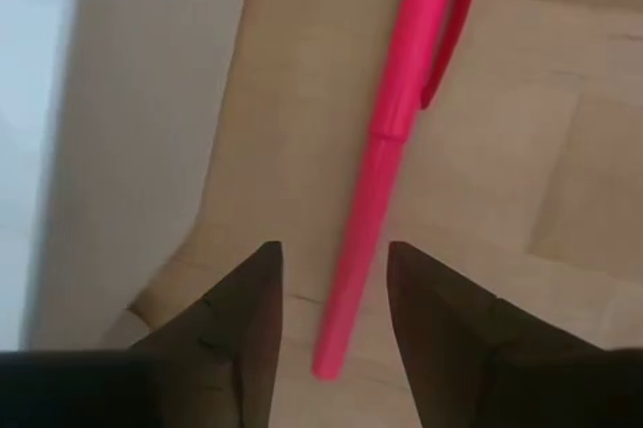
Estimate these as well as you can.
<question>Could you tell me the side and height adjustment to line the gripper up with the red marker seen at 390,162?</question>
<answer>0.015 m to the right, then 0.019 m up</answer>
<question>How far is the red marker seen at 390,162 in front of your fingers, counting only the gripper's forward direction?
(a) 0.043 m
(b) 0.011 m
(c) 0.005 m
(d) 0.021 m</question>
<answer>d</answer>
